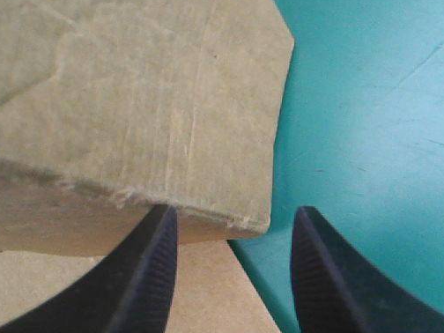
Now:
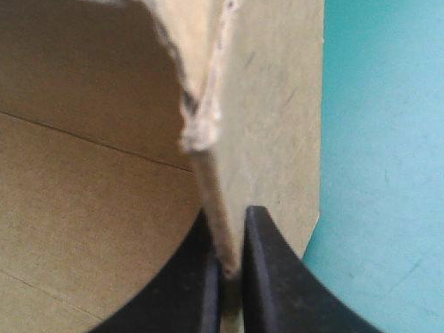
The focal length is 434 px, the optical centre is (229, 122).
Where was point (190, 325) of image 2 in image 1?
on the gripper
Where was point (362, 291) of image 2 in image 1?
[364, 80]
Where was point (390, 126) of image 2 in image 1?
out of view
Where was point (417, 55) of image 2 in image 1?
out of view
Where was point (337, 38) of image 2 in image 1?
out of view
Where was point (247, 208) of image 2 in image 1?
moved
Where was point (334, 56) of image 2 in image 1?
out of view
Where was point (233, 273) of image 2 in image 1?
moved
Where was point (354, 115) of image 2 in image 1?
out of view
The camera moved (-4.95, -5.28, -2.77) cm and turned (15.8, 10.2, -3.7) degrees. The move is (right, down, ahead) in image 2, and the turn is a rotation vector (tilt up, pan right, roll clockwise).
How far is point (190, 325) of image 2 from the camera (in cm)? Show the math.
In image 1: it moves with the camera, so can't triangulate
Estimated depth ≈ 6.6 cm
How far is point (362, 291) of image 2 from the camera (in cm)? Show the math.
In image 1: (364, 80)
Lens distortion: small
Without the rotation = (364, 80) rotated by (-15.8, -10.2, 3.7) degrees = (282, 206)
Disparity in y = 206 - 291 = -85 px
Pixels from centre = 206 - 122 = 84 px
Depth = (focal length · move down - pixels from centre · move ahead) / disparity = (434 · (-5.28) - 84 · (-2.77)) / (-85) = (-2291.52 - (-232.68)) / (-85) = -2058.84 / (-85) = 24.2 cm
